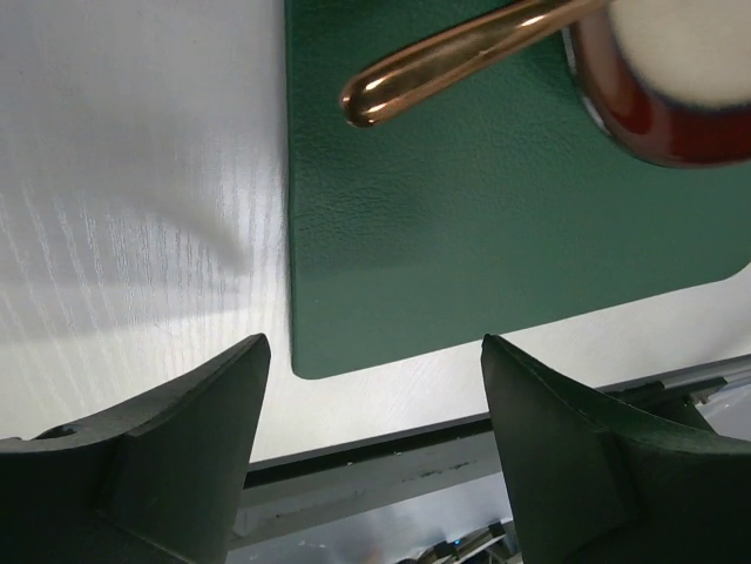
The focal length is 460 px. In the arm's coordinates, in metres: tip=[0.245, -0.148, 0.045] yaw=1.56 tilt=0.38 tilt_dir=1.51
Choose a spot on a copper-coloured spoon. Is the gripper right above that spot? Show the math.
Copper-coloured spoon: pixel (459, 52)
Going straight down, the gripper lands at: (345, 282)
Offset right in the picture: about 0.021 m
Offset up in the picture: about 0.087 m
Picture right, in the arm's axes = (cos(yaw), sin(yaw)) = (cos(1.56), sin(1.56)) = (0.011, 1.000)
Picture up, in the arm's axes = (-sin(yaw), cos(yaw)) = (-1.000, 0.011)
Move = offset right * picture right + offset up * picture up = 0.021 * (0.011, 1.000) + 0.087 * (-1.000, 0.011) = (-0.087, 0.022) m
New position = tip + move = (0.245, -0.148) + (-0.087, 0.022) = (0.158, -0.126) m
Length of the move = sqrt((-0.087)^2 + 0.022^2) = 0.090 m
Lined up (within 0.02 m)? 0.090 >= 0.02, so no
